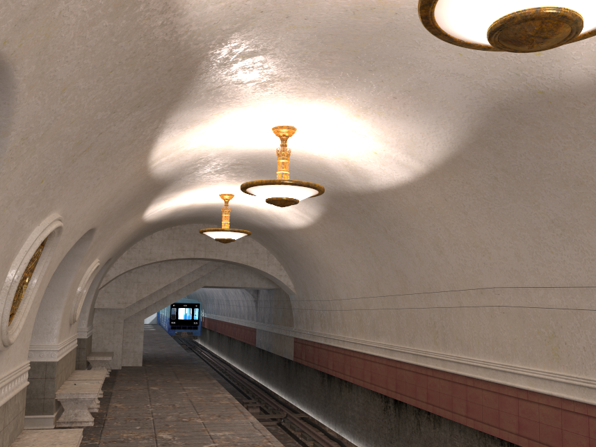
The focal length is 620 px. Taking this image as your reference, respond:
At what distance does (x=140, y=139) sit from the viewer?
5.82m

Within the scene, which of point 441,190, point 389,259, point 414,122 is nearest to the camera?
point 414,122

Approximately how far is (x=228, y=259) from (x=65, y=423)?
7.87 meters

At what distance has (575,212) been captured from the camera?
5808 mm

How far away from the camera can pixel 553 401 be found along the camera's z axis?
6730 millimetres

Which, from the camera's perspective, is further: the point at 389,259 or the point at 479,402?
the point at 389,259

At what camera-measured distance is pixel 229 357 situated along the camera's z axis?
30108mm

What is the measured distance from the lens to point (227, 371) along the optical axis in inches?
1005

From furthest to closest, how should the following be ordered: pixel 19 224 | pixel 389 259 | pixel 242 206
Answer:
1. pixel 242 206
2. pixel 389 259
3. pixel 19 224

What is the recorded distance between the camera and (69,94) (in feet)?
11.4

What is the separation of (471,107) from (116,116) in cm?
315

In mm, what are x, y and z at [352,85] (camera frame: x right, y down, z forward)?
(521, -1321, 5938)

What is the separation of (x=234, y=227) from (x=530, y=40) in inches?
553

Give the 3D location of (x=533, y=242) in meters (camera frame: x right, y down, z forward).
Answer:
(2.54, 0.20, 6.60)

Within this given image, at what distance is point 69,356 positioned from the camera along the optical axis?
11.1 m

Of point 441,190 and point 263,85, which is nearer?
point 263,85

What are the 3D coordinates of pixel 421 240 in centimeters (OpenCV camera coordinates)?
(179, 25, 889)

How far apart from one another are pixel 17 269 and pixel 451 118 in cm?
411

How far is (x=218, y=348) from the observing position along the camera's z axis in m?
34.2

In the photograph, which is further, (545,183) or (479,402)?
(479,402)

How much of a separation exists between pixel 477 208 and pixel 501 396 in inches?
96.6

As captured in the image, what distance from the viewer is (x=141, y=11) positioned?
3.23 meters

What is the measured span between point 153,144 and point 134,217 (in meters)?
4.76
